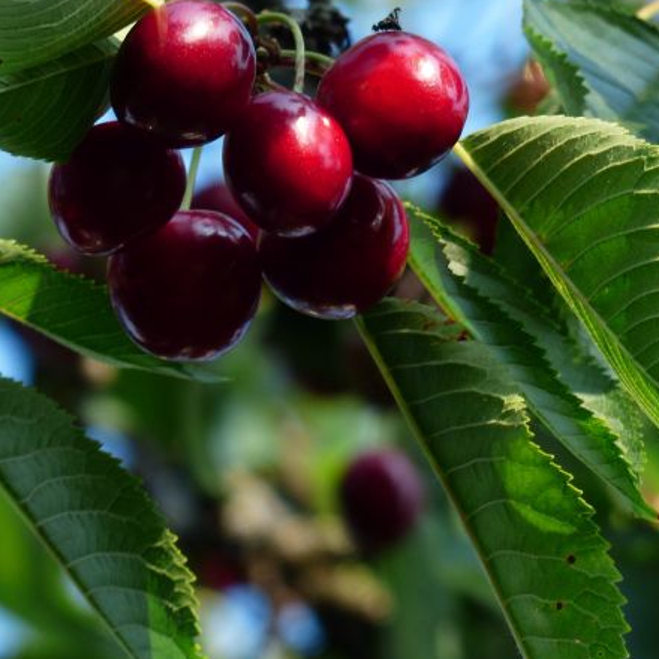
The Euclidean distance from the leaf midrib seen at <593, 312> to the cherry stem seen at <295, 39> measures 62 mm.
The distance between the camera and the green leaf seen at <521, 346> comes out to 347 mm.
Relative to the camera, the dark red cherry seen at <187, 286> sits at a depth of 347 mm.
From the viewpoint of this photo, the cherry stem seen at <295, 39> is 365 mm away.
